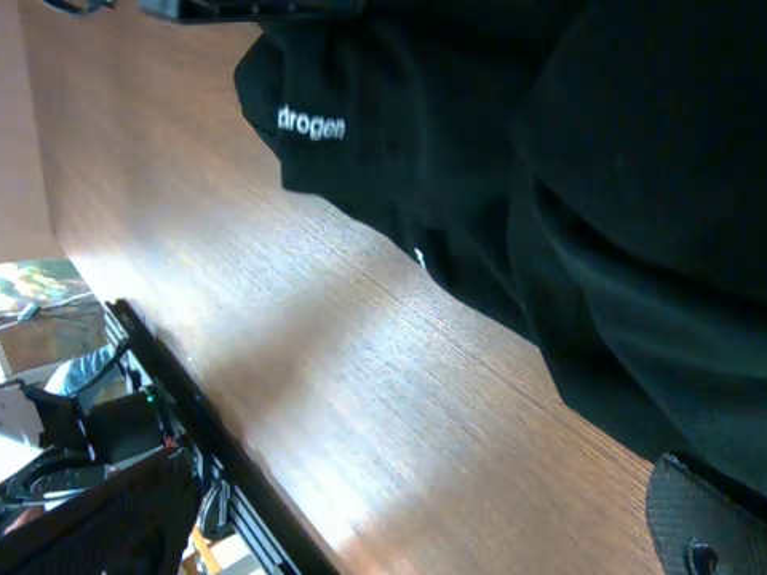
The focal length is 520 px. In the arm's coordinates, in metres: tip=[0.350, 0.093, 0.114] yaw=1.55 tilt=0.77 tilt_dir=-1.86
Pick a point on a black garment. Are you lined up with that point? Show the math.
Black garment: at (644, 165)
Spot straight below the gripper: (664, 323)
Error right in the picture ≈ -0.001 m
Error up in the picture ≈ 0.055 m
Picture right, in the arm's axes = (cos(yaw), sin(yaw)) = (cos(1.55), sin(1.55)) = (0.021, 1.000)
Picture up, in the arm's axes = (-sin(yaw), cos(yaw)) = (-1.000, 0.021)
Move = error right × picture right + error up × picture up = -0.001 × (0.021, 1.000) + 0.055 × (-1.000, 0.021) = (-0.055, 0.000) m
New position = tip + move = (0.350, 0.093) + (-0.055, 0.000) = (0.295, 0.093) m
Length of the move = √((-0.055)² + 0.000²) = 0.055 m
Lined up (within 0.02 m)? 0.055 ≥ 0.02, so no
